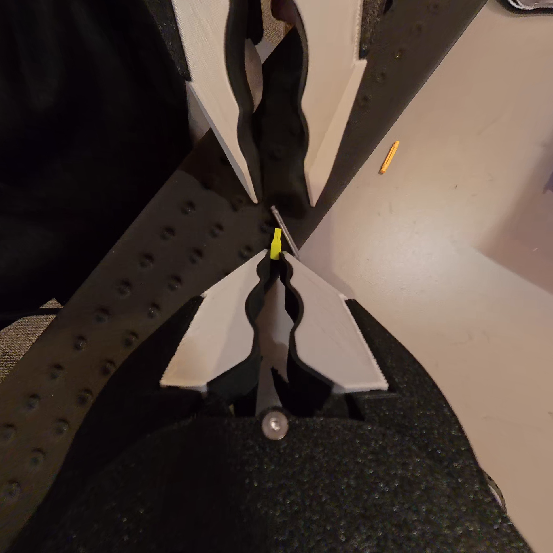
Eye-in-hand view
Input: What's nearer the camera in this picture, pixel (350,31) or pixel (383,145)?
Output: Pixel (350,31)
Input: What's the depth of pixel (185,47) in this frame?
Output: 97 millimetres
Input: What is the depth value of pixel (332,252)?
Output: 167 millimetres
Input: How far away from the viewer does pixel (446,362) sit?
Output: 157 millimetres
Input: Give me the range from the camera to pixel (535,44).
Output: 177 millimetres
Input: What's the distance between pixel (446,362) and pixel (185,47)?
Output: 225 millimetres
Input: Tell me the distance from the viewpoint to pixel (531,240).
Output: 163 millimetres
Input: Find the distance between pixel (350,31) and pixel (535,44).
Output: 218 millimetres
